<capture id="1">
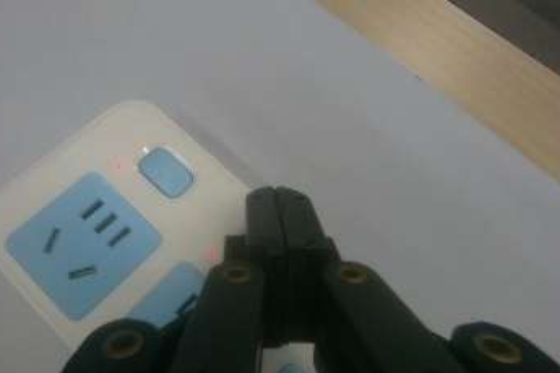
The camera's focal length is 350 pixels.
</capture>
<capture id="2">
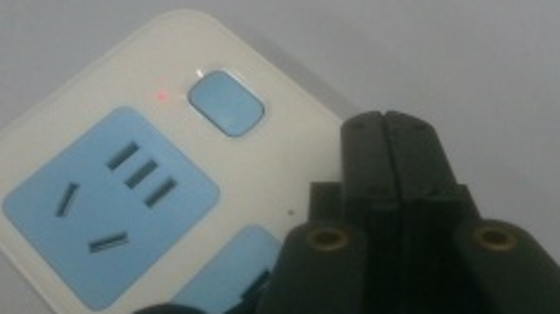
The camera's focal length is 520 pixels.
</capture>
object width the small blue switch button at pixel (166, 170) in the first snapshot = 1.2 centimetres
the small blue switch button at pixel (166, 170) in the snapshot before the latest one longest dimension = 1.8 centimetres
